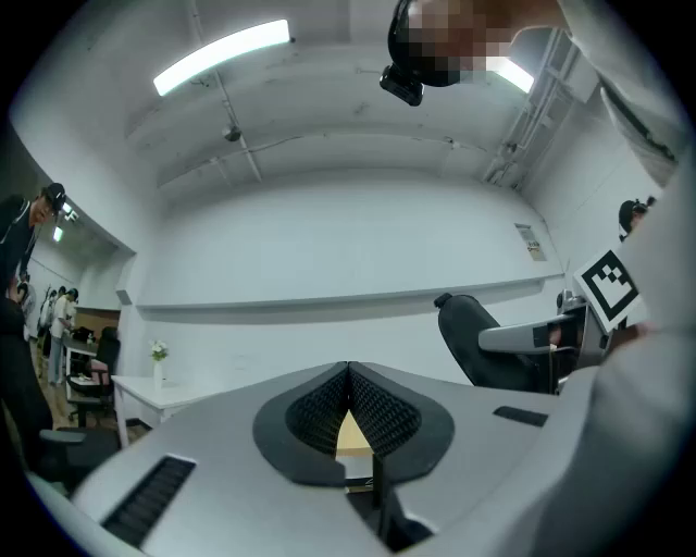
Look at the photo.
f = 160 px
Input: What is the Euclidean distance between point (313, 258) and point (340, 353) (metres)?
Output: 0.78 m.
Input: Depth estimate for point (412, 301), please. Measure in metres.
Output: 1.32 m.
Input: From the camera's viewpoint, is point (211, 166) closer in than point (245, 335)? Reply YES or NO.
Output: NO.
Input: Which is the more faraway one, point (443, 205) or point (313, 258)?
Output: Point (443, 205).
